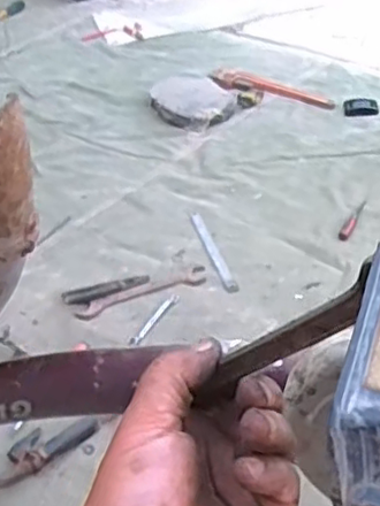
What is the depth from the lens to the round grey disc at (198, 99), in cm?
183.3
